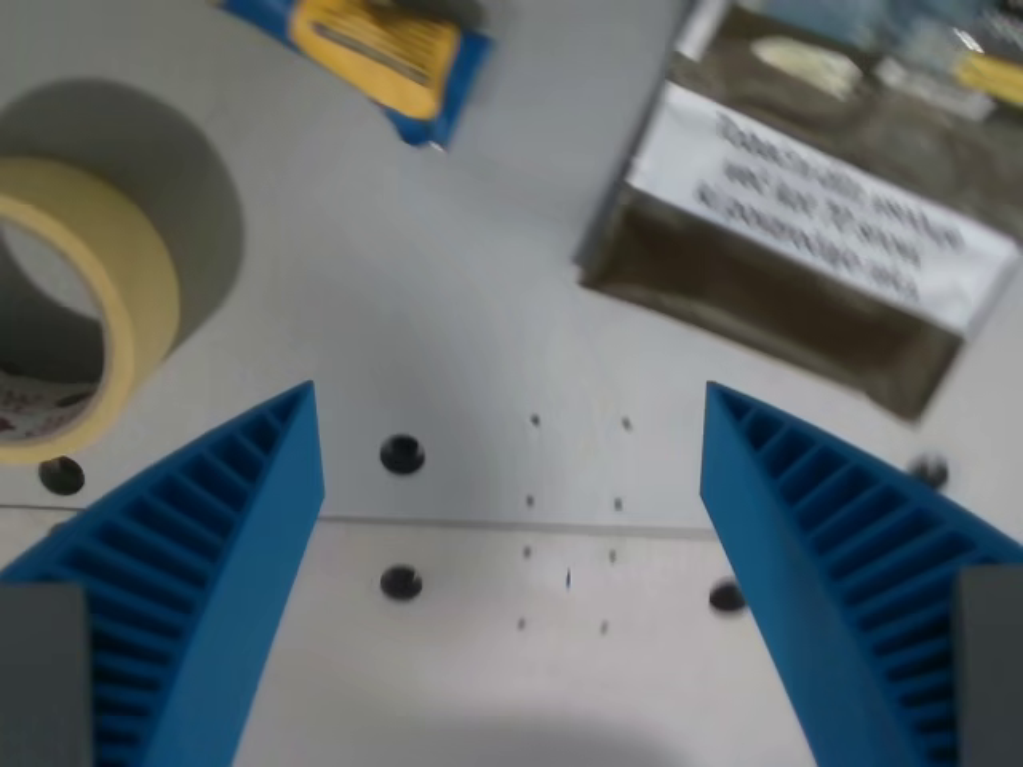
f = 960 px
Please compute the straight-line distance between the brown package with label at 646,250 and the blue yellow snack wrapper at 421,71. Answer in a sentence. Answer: The distance is about 10.0 cm.
